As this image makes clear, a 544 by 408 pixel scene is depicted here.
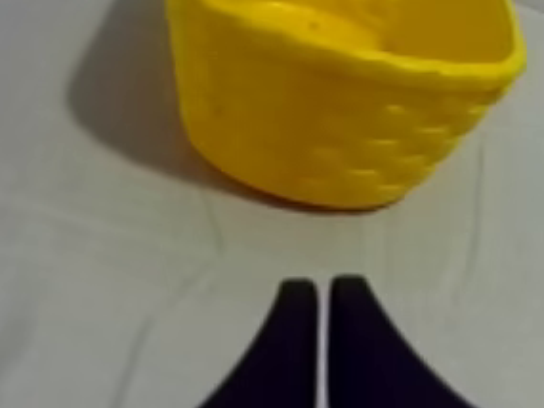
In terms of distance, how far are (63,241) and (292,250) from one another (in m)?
0.121

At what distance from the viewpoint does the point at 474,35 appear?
0.439 metres

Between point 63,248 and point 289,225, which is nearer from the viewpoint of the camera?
point 63,248

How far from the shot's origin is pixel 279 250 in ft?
1.290

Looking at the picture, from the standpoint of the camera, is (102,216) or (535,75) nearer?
(102,216)

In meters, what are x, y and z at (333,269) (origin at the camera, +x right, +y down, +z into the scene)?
(0.032, 0.035, 0.391)

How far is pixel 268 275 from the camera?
1.241ft

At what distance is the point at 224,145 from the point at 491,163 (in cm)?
20.5

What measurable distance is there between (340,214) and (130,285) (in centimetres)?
13.4

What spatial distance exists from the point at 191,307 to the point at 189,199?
0.075m

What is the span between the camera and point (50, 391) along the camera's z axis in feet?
0.982

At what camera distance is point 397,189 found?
414 mm

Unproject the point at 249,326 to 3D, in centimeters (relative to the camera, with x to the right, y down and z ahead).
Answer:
(-1.1, 5.9, 35.2)

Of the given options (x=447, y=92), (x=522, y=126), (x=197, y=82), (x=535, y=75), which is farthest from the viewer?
(x=535, y=75)

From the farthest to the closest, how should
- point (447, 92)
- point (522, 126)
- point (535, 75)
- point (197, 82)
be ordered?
point (535, 75)
point (522, 126)
point (197, 82)
point (447, 92)

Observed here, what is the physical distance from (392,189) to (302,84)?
0.097 metres

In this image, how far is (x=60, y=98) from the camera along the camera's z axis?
1.450ft

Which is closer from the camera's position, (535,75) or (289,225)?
(289,225)

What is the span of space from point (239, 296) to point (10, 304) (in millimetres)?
112

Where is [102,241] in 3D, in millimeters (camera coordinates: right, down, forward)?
(-86, 19, 369)

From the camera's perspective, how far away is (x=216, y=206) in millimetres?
407

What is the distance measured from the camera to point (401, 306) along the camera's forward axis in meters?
0.382

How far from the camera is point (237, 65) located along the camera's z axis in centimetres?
34.7
